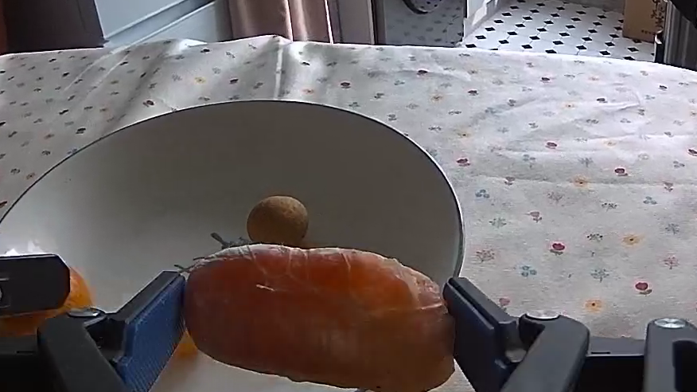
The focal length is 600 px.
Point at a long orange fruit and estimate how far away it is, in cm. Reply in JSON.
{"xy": [321, 319], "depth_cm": 12.6}
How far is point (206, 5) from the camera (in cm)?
117.5
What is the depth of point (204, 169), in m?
0.30
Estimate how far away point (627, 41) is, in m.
2.07
